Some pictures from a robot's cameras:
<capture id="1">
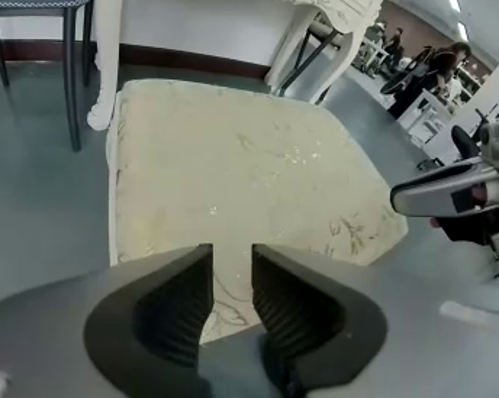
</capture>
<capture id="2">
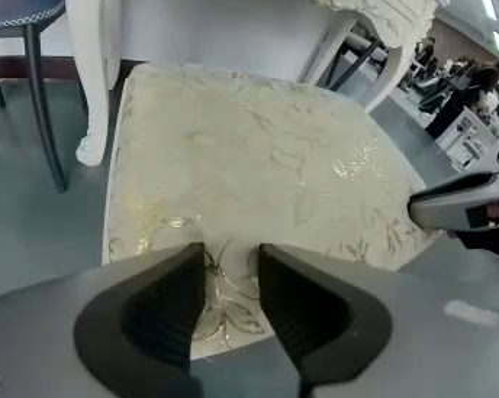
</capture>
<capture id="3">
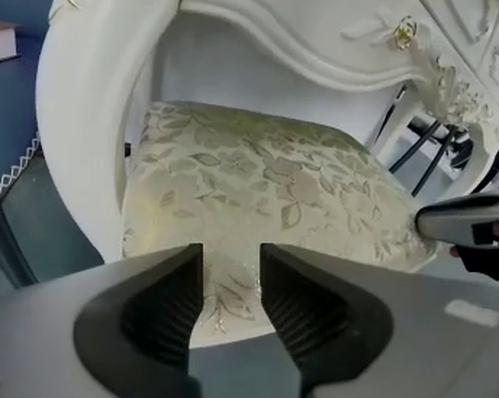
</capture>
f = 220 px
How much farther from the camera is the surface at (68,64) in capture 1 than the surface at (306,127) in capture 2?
12.2 centimetres
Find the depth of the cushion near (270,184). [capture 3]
14.2 centimetres
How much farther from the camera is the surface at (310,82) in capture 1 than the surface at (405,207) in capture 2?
127.7 centimetres
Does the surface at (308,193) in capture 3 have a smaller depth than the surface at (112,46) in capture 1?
yes
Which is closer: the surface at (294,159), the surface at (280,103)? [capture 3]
the surface at (294,159)
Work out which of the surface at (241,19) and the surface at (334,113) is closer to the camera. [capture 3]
the surface at (241,19)
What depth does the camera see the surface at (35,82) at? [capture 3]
15.6 centimetres
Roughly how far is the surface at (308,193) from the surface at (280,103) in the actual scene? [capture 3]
56.1 centimetres
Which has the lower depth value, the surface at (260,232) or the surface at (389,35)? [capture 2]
the surface at (260,232)
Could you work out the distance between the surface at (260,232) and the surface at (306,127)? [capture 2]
11.6 centimetres
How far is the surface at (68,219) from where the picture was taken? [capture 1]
43.7 centimetres
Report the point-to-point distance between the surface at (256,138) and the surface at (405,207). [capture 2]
16.7 centimetres
